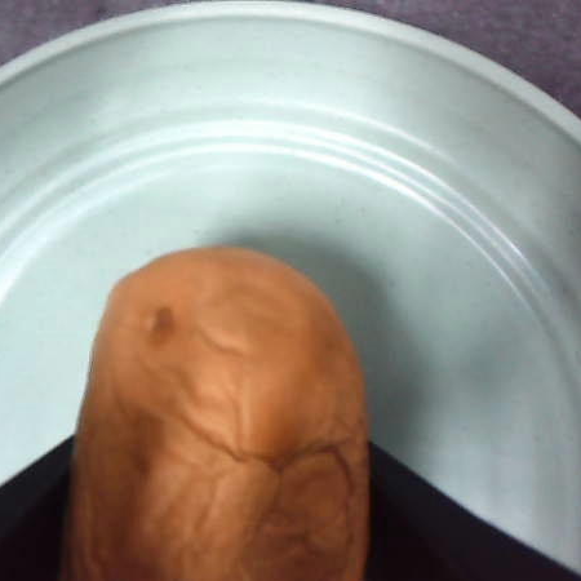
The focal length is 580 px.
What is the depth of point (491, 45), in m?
0.132
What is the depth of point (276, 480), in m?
0.080
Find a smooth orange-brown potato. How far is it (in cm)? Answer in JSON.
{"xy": [220, 484], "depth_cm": 7.9}
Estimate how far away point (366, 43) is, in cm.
11.4
